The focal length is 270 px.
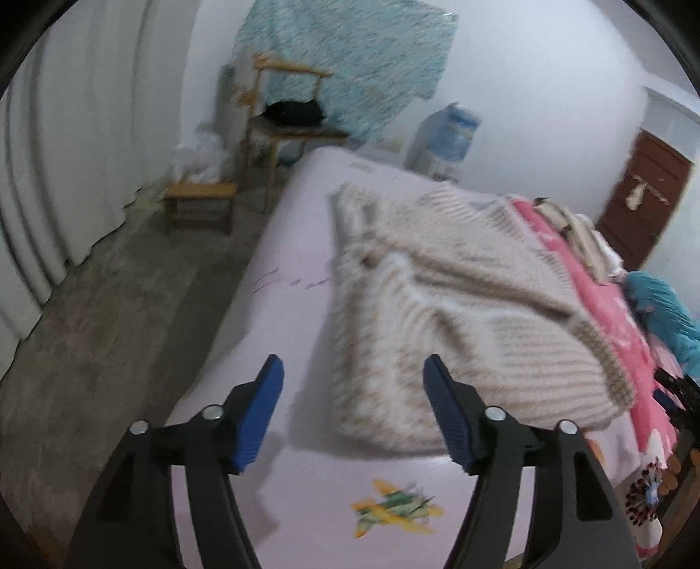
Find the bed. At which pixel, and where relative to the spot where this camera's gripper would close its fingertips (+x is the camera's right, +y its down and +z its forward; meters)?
(289, 306), offset (-0.053, -0.024, 0.100)

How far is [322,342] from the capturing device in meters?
0.215

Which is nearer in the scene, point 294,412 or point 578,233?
point 294,412

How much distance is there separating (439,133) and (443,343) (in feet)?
5.426

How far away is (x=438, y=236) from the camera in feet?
1.118

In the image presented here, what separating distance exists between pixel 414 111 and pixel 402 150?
0.291m

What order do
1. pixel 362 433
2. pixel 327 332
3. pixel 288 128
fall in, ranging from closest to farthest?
1. pixel 362 433
2. pixel 327 332
3. pixel 288 128

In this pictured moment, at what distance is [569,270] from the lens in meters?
0.484

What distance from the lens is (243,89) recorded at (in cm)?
107.5

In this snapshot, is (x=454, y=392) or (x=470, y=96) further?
(x=470, y=96)

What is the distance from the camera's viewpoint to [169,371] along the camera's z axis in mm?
559

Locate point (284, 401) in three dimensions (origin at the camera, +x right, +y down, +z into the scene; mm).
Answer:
(-46, 75, 174)

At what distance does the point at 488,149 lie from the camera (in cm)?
150.5

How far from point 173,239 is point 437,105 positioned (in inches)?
65.25

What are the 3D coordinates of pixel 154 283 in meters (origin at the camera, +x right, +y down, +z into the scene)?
(-0.645, -0.036, 0.718)

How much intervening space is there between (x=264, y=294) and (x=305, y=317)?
1.72 inches

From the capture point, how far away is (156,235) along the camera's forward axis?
860mm

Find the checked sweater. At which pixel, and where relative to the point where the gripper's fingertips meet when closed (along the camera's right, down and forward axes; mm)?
(459, 314), offset (107, -14, 119)

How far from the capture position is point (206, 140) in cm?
118.6
